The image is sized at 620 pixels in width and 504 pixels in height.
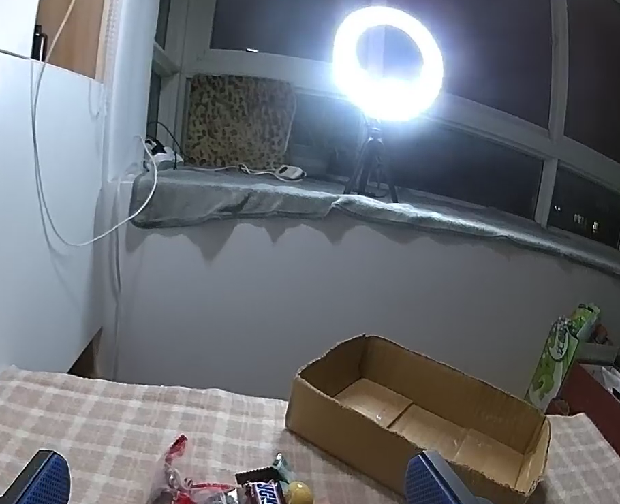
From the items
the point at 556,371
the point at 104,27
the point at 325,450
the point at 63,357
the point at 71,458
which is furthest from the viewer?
the point at 556,371

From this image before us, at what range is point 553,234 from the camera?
1.402 m

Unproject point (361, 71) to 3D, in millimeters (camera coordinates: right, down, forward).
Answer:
(127, -411, 885)

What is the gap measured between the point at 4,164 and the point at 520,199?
186.5 centimetres

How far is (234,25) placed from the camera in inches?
55.24

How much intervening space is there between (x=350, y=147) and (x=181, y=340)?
0.944 metres

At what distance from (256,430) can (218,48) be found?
141.5cm

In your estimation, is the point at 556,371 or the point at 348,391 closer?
the point at 348,391

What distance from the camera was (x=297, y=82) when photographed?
1.453 metres

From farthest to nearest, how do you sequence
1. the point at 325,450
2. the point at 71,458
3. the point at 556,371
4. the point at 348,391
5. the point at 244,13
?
the point at 244,13
the point at 556,371
the point at 348,391
the point at 325,450
the point at 71,458

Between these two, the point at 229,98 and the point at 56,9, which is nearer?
the point at 56,9

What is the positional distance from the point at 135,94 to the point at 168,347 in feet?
1.963

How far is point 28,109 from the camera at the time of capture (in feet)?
1.421

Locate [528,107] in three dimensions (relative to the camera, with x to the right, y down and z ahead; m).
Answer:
(0.989, -0.684, 1.628)

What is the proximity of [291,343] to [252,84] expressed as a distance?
3.145 feet

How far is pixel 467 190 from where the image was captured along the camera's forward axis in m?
1.671

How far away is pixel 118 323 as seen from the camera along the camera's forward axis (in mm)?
835

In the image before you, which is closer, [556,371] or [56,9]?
[56,9]

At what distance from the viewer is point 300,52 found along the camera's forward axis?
1459mm

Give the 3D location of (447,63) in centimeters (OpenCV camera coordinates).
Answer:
(58.1, -78.8, 154.5)

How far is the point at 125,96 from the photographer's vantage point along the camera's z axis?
2.628 ft

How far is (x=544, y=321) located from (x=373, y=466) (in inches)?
33.02

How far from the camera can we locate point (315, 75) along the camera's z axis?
4.789ft
